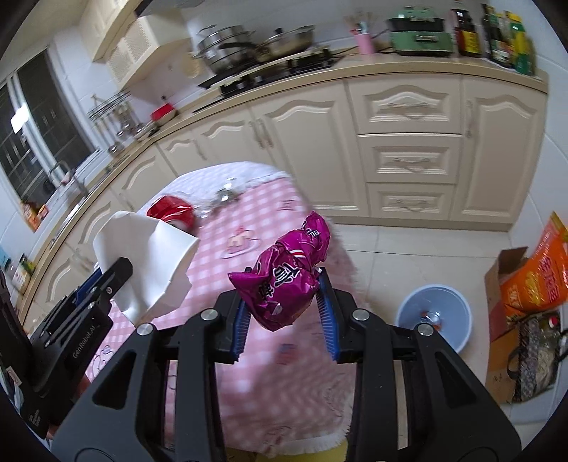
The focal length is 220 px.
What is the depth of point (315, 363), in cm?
18.6
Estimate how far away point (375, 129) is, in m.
0.702
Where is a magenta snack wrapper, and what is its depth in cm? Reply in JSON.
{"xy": [280, 286], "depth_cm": 9.7}
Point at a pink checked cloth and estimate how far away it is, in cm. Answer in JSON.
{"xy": [284, 400], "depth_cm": 15.4}
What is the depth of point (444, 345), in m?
0.053
